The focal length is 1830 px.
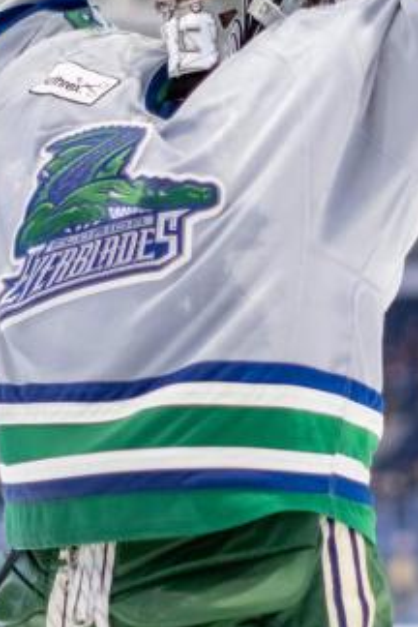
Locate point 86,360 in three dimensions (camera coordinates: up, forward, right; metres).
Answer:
(-0.04, 1.44, -0.10)

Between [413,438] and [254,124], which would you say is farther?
[413,438]

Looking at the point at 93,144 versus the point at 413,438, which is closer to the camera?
the point at 93,144

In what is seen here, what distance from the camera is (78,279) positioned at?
145 cm

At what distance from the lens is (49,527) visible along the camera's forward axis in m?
1.45

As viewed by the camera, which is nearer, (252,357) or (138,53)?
(252,357)

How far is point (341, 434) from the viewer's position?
1.44 m

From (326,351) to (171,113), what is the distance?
275 millimetres

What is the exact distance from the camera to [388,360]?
761 inches

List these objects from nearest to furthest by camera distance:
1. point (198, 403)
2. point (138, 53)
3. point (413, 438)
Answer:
1. point (198, 403)
2. point (138, 53)
3. point (413, 438)

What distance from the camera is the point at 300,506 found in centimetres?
140

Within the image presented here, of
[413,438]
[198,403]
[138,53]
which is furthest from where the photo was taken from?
[413,438]

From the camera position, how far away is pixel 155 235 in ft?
4.70

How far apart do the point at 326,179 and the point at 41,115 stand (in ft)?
0.95

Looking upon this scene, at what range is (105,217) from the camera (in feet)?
4.78

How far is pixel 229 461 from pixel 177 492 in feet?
0.15

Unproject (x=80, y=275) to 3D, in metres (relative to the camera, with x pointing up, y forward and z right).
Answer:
(0.03, 1.45, -0.10)

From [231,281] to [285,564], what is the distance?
8.7 inches

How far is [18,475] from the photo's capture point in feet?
4.92

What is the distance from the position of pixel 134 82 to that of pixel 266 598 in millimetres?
486

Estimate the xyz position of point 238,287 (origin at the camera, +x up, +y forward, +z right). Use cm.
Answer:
(2, 141, 2)

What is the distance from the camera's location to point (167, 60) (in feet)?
5.37

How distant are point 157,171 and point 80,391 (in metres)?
0.19
